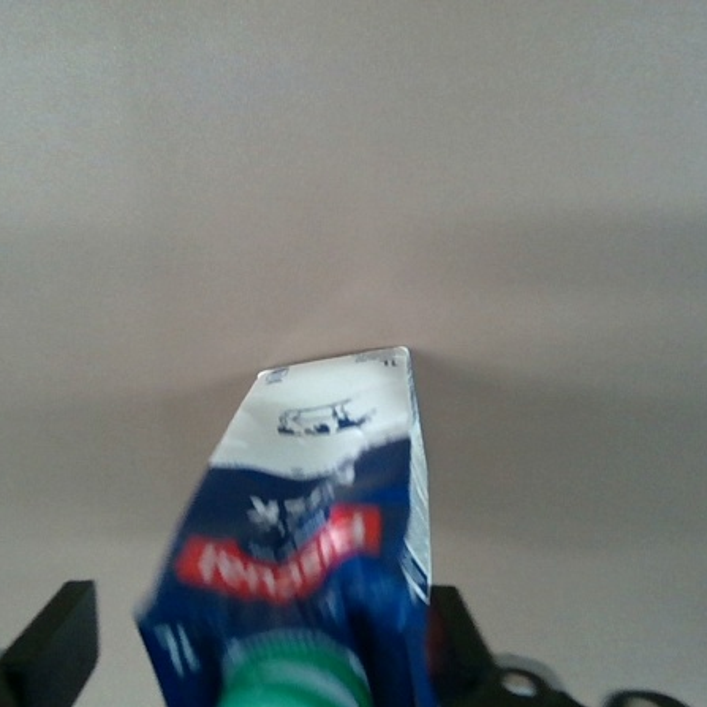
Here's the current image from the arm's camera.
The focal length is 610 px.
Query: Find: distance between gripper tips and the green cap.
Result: approx. 4 centimeters
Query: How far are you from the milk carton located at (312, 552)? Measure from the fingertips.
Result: approx. 2 centimeters
